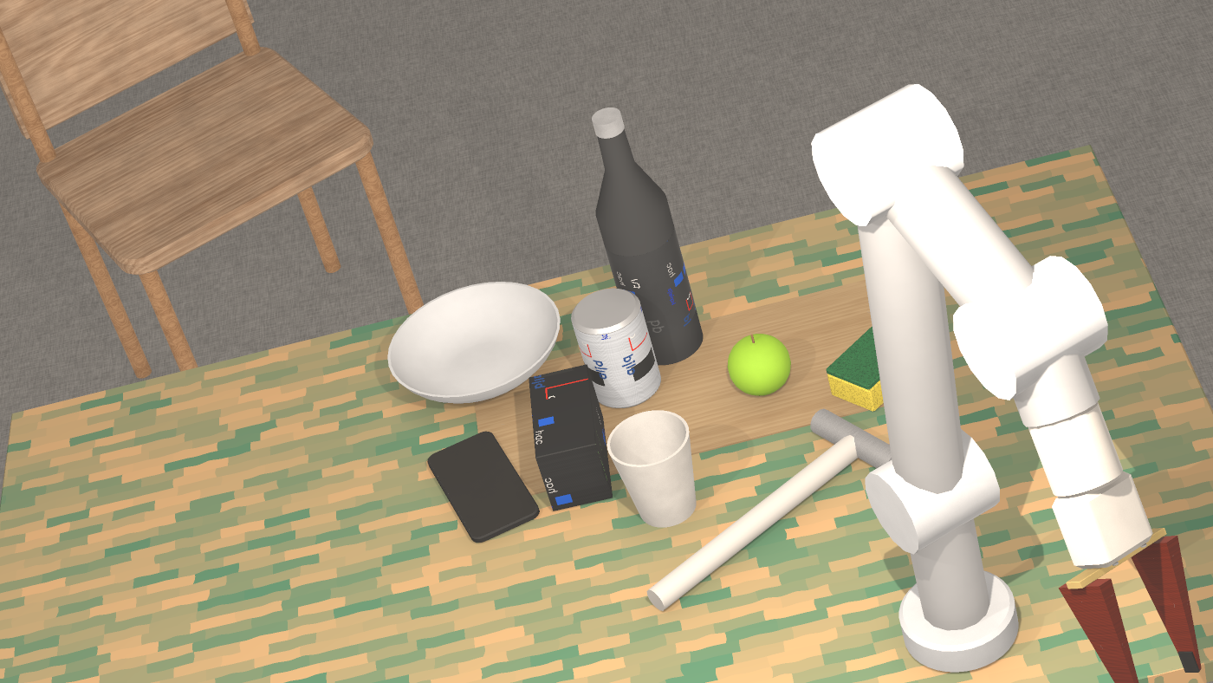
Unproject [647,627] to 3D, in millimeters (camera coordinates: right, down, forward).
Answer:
(39, 274, 2474)

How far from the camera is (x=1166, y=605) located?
6.686 feet

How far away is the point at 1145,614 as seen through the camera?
7.680 feet

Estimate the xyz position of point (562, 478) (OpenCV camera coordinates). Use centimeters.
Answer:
(-4.4, 13.7, 260.4)

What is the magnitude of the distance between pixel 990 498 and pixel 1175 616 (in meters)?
0.26

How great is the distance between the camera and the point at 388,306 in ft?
14.52

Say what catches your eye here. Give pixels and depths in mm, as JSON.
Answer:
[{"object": "cup", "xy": [656, 465], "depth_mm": 2511}, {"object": "phone", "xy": [483, 486], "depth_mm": 2673}]

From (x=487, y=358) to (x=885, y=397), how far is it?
0.77m

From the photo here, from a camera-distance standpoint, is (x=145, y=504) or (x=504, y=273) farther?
(x=504, y=273)

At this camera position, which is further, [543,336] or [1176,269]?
[1176,269]

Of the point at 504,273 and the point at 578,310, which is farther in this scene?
the point at 504,273

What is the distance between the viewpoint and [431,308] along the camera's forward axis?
2882mm

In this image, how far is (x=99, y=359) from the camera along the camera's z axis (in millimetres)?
4500

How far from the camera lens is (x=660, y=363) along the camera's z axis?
2771 millimetres

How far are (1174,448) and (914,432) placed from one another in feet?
1.43

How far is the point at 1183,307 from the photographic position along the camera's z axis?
3.95 meters

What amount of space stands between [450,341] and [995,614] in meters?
0.79

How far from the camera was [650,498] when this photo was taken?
8.354 ft
